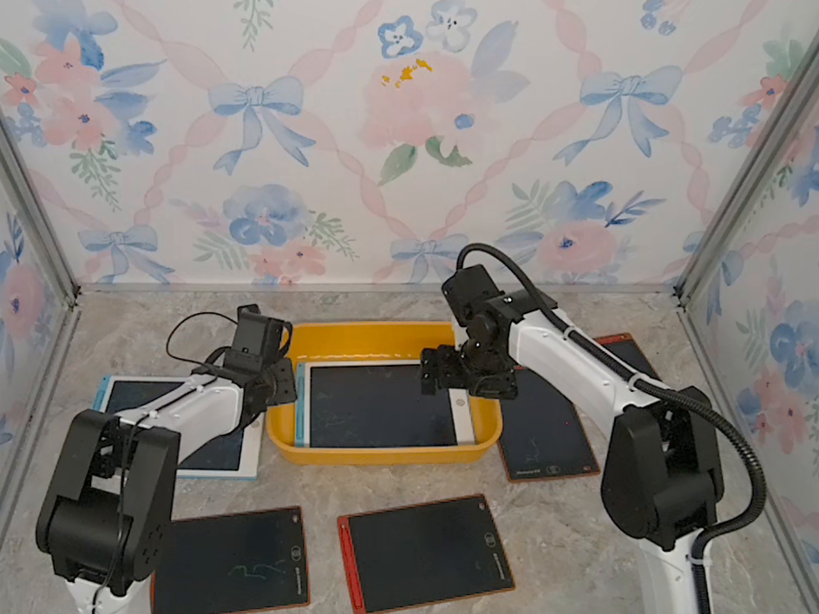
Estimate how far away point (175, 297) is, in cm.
121.9
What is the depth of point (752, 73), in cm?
94.1
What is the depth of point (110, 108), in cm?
98.5
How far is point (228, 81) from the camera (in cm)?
95.7
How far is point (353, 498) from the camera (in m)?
0.961
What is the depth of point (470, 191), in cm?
110.7
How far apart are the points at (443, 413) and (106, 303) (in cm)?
65.8
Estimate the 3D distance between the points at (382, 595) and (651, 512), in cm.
40.5
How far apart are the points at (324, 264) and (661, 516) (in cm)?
78.7
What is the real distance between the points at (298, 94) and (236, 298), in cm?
39.7
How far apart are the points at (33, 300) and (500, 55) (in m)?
0.875
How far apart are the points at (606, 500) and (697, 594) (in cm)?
11.9
